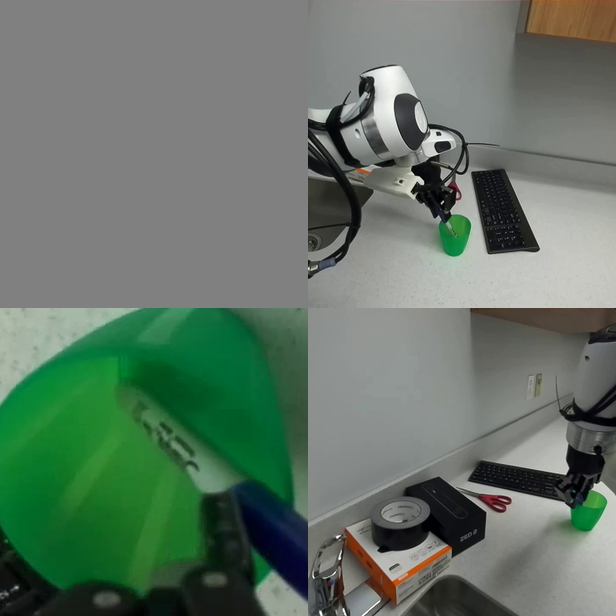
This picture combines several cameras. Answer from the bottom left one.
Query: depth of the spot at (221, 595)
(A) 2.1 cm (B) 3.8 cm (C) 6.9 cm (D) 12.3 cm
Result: (D) 12.3 cm
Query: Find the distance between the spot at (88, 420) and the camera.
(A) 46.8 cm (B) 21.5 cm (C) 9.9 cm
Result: (B) 21.5 cm
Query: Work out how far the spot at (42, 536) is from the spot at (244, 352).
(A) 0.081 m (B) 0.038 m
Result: (A) 0.081 m
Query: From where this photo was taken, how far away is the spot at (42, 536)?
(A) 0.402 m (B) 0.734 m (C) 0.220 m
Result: (C) 0.220 m
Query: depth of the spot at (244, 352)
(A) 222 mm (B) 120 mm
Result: (A) 222 mm
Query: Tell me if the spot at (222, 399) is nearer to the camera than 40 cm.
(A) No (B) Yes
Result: (B) Yes
